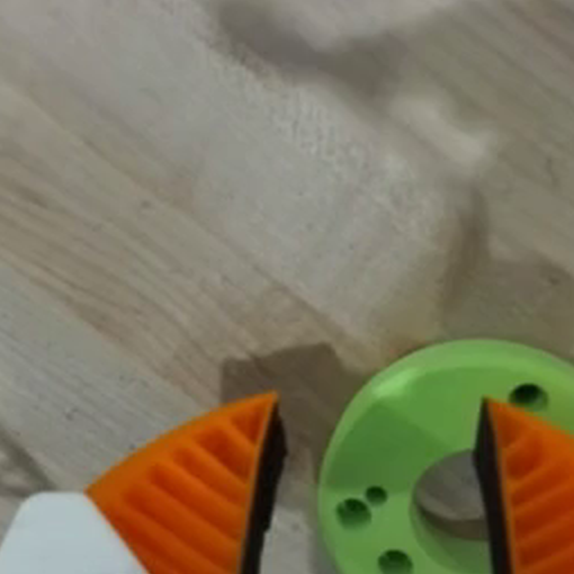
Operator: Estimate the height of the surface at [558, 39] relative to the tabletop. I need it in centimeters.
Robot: about 0.0cm
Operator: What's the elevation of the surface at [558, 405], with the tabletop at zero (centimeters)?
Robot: about 2.0cm
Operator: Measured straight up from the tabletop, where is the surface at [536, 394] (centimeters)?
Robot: about 1.5cm
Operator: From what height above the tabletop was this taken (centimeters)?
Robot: about 22.1cm
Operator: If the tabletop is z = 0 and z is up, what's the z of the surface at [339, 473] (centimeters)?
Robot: about 2.1cm
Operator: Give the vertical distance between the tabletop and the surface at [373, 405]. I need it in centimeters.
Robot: about 2.0cm
